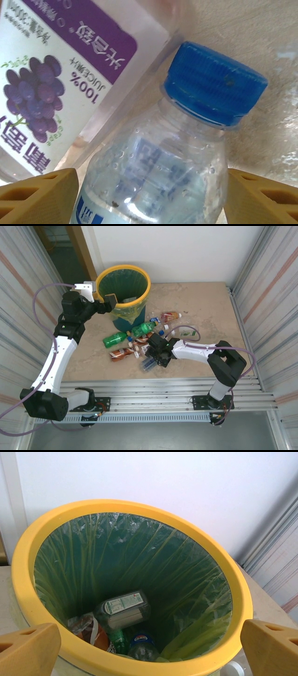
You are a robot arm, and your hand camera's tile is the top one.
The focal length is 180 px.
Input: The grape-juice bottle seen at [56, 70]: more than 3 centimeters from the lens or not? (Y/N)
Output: Y
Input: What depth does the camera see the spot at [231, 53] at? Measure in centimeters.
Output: Approximately 8.1 centimeters
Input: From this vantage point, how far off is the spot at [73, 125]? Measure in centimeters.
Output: Approximately 8.2 centimeters
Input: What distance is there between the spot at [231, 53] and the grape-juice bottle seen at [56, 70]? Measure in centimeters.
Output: Approximately 7.4 centimeters
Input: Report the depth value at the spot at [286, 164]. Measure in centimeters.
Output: Approximately 9.0 centimeters
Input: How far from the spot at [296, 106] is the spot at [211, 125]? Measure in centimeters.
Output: Approximately 3.9 centimeters
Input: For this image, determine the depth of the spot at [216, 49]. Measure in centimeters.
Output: Approximately 8.3 centimeters
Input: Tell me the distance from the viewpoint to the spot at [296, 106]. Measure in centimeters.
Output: Approximately 7.9 centimeters
